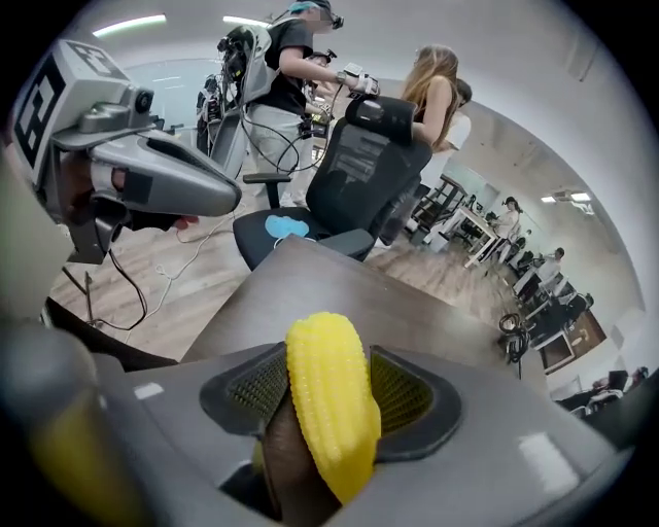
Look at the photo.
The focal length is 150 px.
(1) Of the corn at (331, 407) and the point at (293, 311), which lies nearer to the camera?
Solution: Should be the corn at (331, 407).
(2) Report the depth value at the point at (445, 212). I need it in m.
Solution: Close to 1.993 m.
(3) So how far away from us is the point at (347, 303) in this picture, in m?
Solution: 0.174 m, roughly.
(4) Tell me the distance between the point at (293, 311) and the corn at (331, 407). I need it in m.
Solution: I'd say 0.092 m.
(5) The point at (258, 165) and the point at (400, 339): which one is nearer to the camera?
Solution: Going with the point at (400, 339).
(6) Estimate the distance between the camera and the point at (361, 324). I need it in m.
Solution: About 0.161 m.
